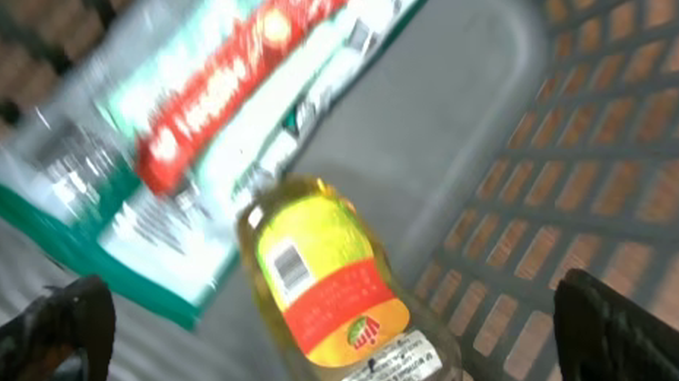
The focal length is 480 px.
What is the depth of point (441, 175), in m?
0.293
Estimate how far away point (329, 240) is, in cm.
20.4
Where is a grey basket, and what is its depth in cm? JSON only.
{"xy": [628, 175], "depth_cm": 18.9}
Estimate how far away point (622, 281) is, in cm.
16.1
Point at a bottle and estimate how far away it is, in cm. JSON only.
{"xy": [365, 343], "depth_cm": 16.6}
